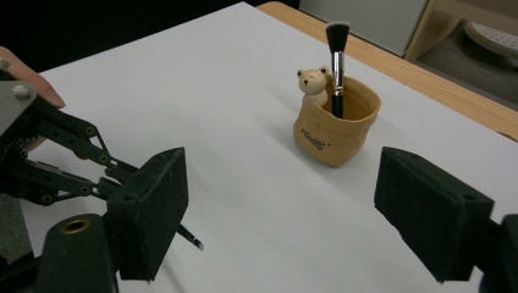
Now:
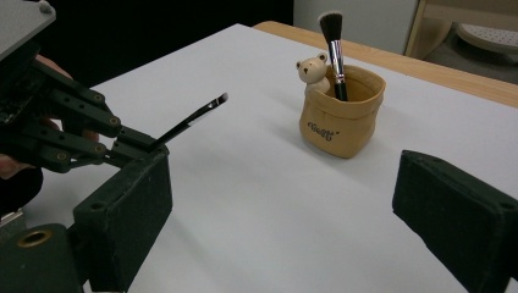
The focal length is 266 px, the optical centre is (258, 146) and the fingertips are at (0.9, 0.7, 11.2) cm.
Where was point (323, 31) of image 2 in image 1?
[328, 38]
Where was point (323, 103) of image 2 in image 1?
[318, 115]
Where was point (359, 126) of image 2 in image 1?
[350, 141]
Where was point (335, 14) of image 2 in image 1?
[342, 24]
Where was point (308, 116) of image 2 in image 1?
[302, 123]
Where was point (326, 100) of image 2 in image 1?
[322, 113]
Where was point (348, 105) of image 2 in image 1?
[342, 122]
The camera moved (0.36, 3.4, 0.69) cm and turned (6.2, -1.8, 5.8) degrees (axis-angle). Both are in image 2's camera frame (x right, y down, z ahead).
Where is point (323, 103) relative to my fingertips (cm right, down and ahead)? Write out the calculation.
Match in image 1: (318, 115)
Lens distortion: small
Corrected for the turn = (318, 115) rotated by (-6.2, 1.8, -5.8) degrees = (324, 137)
Parallax in y = 137 - 103 = 34 px
Pixels from centre = 137 - 146 = -9 px
Depth = (focal length · move down - pixels from centre · move ahead) / parallax = (266 · 3.4 - (-9) · 0.69) / 34 = (904.4 - (-6.21)) / 34 = 910.61 / 34 = 26.8 cm
Right of the camera = (x - centre x) · depth / focal length = (323 - 258) · 26.8 / 266 = 6.5 cm
Down from the camera = (y - centre y) · depth / focal length = (103 - 146) · 26.8 / 266 = -4.3 cm
From the fingertips = (right, down, depth) - fingertips = (6.5, -4.3, 26.8) - (0.9, 0.7, 11.2) = (5.6, -5.0, 15.6) cm
Between the fingers? no
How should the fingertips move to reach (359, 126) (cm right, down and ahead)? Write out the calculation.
Match in image 1: (350, 141)
Lens distortion: small
Corrected for the turn = (350, 141) rotated by (-6.2, 1.8, -5.8) degrees = (360, 160)
Parallax in y = 160 - 126 = 34 px
Pixels from centre = 160 - 146 = 14 px
Depth = (focal length · move down - pixels from centre · move ahead) / parallax = (266 · 3.4 - 14 · 0.69) / 34 = (904.4 - 9.66) / 34 = 894.74 / 34 = 26.3 cm
Right of the camera = (x - centre x) · depth / focal length = (359 - 258) · 26.3 / 266 = 10.0 cm
Down from the camera = (y - centre y) · depth / focal length = (126 - 146) · 26.3 / 266 = -2.0 cm
From the fingertips = (right, down, depth) - fingertips = (10.0, -2.0, 26.3) - (0.9, 0.7, 11.2) = (9.1, -2.7, 15.1) cm
Between the fingers? no
